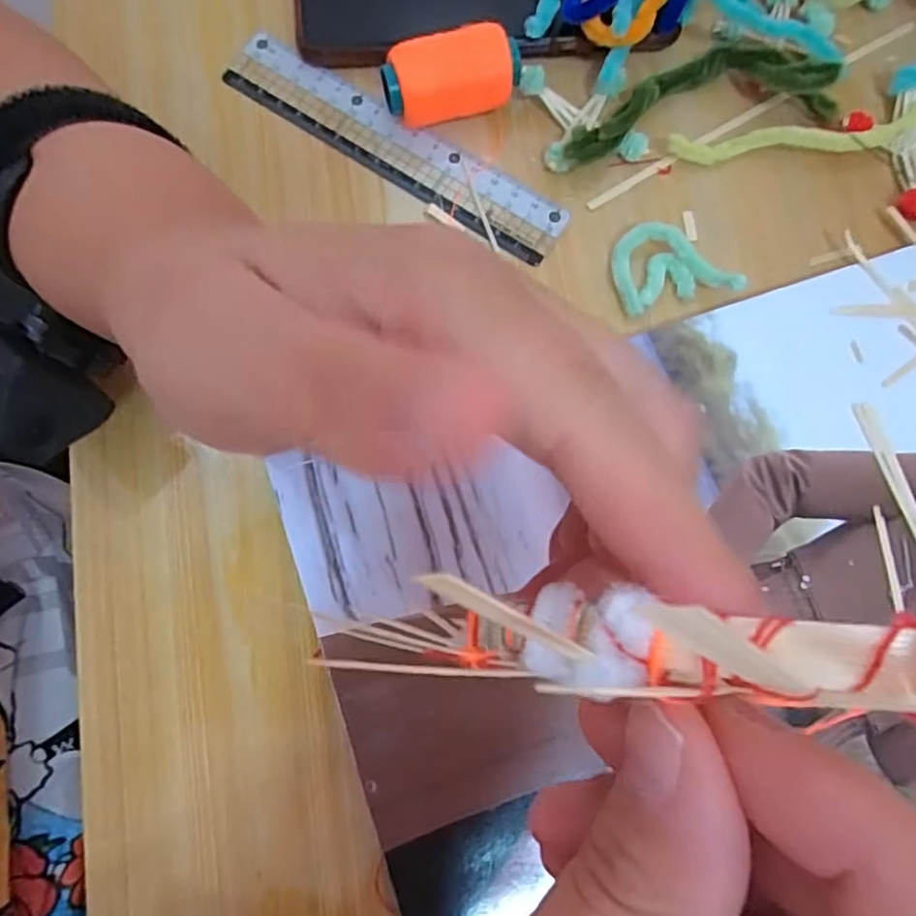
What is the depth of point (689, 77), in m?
0.249
